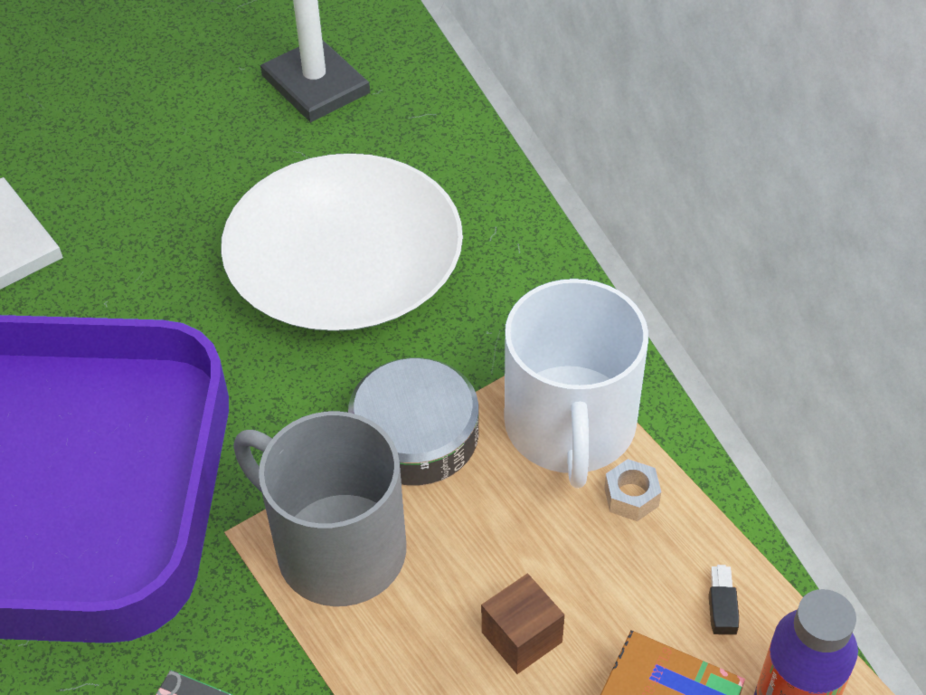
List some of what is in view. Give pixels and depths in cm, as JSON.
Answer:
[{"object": "can", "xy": [421, 415], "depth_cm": 91.7}, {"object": "bottle", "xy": [811, 648], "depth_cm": 74.1}]

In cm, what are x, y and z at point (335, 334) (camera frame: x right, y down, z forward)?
(-9.0, -0.9, 100.8)

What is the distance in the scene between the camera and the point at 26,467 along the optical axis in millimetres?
936

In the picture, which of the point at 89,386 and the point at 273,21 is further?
the point at 273,21

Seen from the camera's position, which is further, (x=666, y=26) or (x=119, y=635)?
(x=666, y=26)

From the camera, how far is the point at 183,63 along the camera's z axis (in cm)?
119.6

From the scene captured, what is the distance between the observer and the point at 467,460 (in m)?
0.929

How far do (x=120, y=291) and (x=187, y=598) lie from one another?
0.870ft

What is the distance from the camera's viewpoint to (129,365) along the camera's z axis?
0.989m

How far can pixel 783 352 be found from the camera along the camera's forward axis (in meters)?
1.584

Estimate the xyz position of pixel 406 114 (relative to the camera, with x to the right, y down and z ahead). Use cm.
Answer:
(-4.6, -18.9, 115.2)

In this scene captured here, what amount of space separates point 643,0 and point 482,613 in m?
0.981

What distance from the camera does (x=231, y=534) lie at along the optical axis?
0.904 metres

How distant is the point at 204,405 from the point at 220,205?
19.3cm

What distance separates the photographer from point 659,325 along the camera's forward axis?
6.135 feet

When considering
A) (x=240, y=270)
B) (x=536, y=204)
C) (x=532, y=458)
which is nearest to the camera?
(x=532, y=458)

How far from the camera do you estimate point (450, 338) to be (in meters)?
1.004

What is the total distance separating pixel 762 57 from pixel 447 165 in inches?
17.99
